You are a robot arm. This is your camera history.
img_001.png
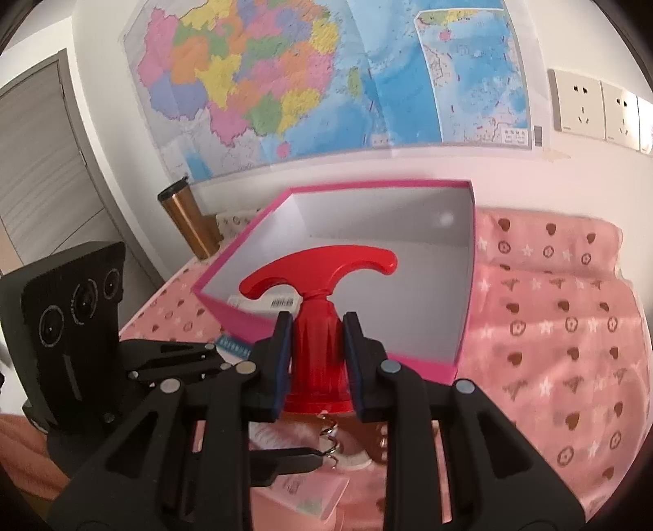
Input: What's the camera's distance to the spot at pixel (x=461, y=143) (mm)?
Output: ~271 millimetres
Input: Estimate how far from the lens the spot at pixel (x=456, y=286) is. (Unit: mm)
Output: ~276 millimetres
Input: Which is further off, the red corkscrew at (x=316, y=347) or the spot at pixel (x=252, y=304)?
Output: the spot at pixel (x=252, y=304)
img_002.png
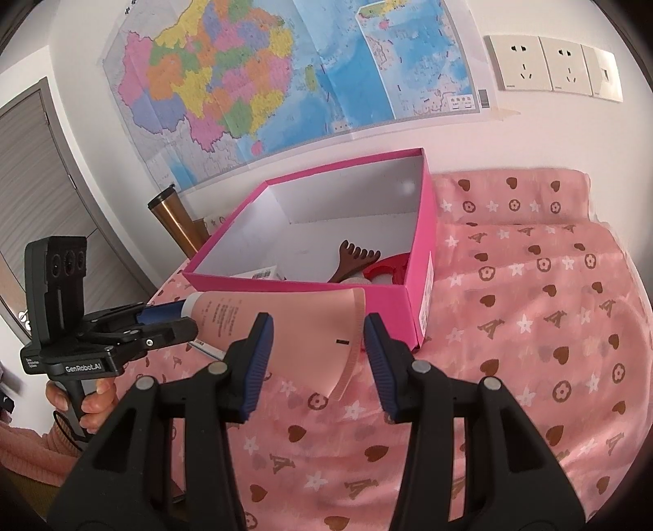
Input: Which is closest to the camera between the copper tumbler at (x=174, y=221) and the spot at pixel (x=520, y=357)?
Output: the spot at pixel (x=520, y=357)
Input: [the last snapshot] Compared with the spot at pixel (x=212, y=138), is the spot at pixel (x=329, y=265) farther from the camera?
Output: no
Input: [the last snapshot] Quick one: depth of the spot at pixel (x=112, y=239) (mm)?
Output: ~1104 millimetres
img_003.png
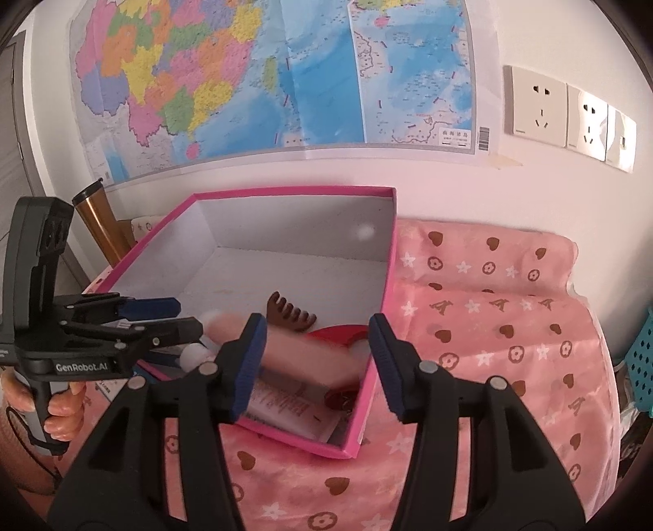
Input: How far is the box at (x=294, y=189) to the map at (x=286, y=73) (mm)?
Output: ~147 millimetres
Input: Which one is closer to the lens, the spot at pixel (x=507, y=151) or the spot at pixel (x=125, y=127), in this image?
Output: the spot at pixel (x=507, y=151)
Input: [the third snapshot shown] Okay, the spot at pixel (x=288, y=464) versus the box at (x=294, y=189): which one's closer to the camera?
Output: the spot at pixel (x=288, y=464)
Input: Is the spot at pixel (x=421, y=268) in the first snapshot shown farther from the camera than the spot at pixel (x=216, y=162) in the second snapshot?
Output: no
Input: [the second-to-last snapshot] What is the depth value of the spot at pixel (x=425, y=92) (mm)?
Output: ~275 millimetres
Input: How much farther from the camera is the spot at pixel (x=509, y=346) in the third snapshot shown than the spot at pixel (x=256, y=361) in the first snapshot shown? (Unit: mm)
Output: 107 millimetres
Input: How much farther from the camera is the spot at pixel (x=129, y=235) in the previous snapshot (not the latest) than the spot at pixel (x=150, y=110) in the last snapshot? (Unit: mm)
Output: 858 millimetres
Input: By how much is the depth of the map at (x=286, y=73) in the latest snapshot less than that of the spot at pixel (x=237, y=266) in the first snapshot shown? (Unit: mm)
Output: 100 millimetres
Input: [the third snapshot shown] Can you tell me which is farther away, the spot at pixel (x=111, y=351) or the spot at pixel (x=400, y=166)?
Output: the spot at pixel (x=400, y=166)
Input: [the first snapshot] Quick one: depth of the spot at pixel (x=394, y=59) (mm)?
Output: ~239 millimetres
